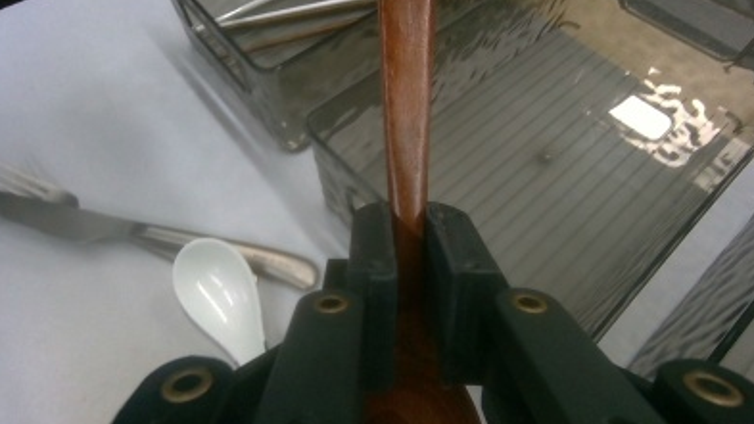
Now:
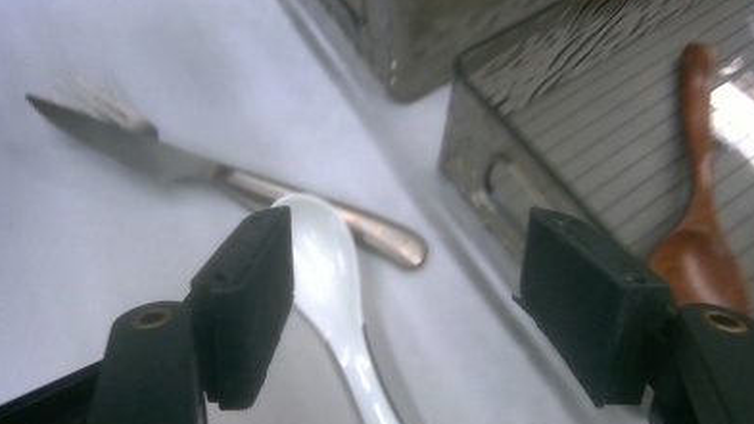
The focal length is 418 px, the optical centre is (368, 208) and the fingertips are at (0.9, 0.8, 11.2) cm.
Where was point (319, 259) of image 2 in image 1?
[223, 291]
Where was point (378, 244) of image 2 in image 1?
[277, 272]
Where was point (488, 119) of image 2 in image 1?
[335, 162]
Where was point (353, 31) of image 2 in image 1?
[245, 98]
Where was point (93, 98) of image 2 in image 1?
[14, 178]
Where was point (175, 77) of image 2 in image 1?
[92, 152]
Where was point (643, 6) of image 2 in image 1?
[471, 57]
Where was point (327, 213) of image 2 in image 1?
[228, 252]
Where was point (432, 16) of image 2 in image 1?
[298, 84]
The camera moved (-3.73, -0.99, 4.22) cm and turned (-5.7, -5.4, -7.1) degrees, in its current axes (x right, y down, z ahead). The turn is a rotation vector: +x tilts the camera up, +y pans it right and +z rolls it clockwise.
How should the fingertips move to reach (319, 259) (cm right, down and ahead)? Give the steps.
Match in image 1: (223, 291)
Lens distortion: small
Corrected for the turn = (223, 291) rotated by (5.7, 5.4, 7.1) degrees = (261, 232)
Shift in x = 261 - 319 = -58 px
Pixels from centre = 261 - 368 = -107 px
Depth = (focal length × move right - pixels from centre × move ahead) / shift = (418 × (-3.73) - (-107) × 4.22) / (-58) = (-1559.14 - (-451.54)) / (-58) = -1107.6 / (-58) = 19.1 cm
Right of the camera = (x - centre x) × depth / focal length = (319 - 368) × 19.1 / 418 = -2.2 cm
Down from the camera = (y - centre y) × depth / focal length = (259 - 208) × 19.1 / 418 = 2.3 cm
Offset = (right, down, depth) - fingertips = (-2.2, 2.3, 19.1) - (0.9, 0.8, 11.2) = (-3.1, 1.5, 7.9) cm
Between the fingers? no
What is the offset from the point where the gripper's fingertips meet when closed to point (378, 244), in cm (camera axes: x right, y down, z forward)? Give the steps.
Match in image 1: (277, 272)
Lens distortion: small
Corrected for the turn = (277, 272) rotated by (5.7, 5.4, 7.1) degrees = (314, 220)
Shift in x = 314 - 378 = -64 px
Pixels from centre = 314 - 368 = -54 px
Depth = (focal length × move right - pixels from centre × move ahead) / shift = (418 × (-3.73) - (-54) × 4.22) / (-64) = (-1559.14 - (-227.88)) / (-64) = -1331.26 / (-64) = 20.8 cm
Right of the camera = (x - centre x) × depth / focal length = (378 - 368) × 20.8 / 418 = 0.5 cm
Down from the camera = (y - centre y) × depth / focal length = (244 - 208) × 20.8 / 418 = 1.8 cm
Offset = (right, down, depth) - fingertips = (0.5, 1.8, 20.8) - (0.9, 0.8, 11.2) = (-0.4, 1.0, 9.6) cm
Between the fingers? no
